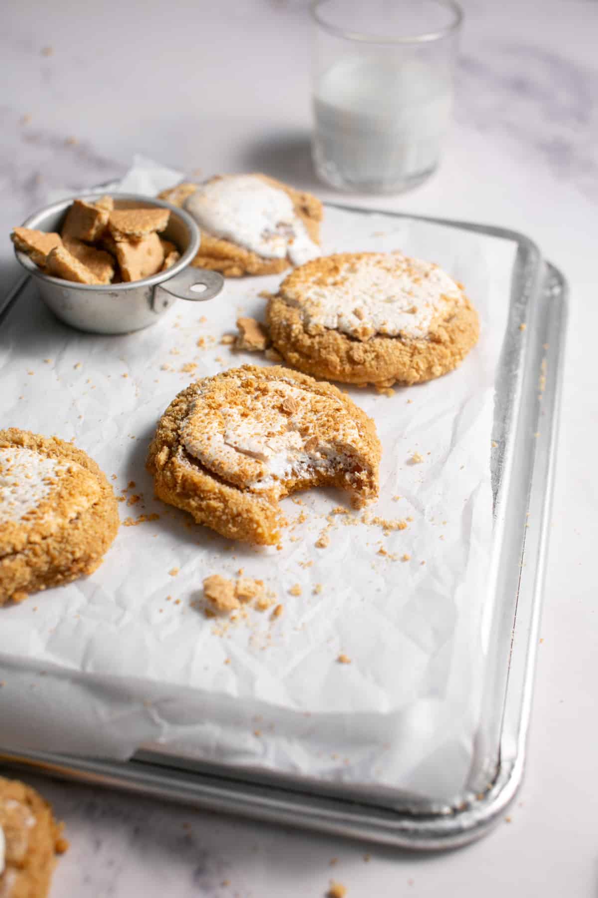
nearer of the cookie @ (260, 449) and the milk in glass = the cookie
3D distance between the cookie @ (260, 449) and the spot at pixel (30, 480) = 8.6cm
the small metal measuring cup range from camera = 53.7cm
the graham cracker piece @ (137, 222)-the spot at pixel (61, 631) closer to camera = the spot at pixel (61, 631)
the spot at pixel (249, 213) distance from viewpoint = 60.1cm
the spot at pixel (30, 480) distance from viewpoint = 47.6cm
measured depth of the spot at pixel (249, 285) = 59.0cm
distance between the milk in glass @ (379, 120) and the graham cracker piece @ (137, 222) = 15.8cm
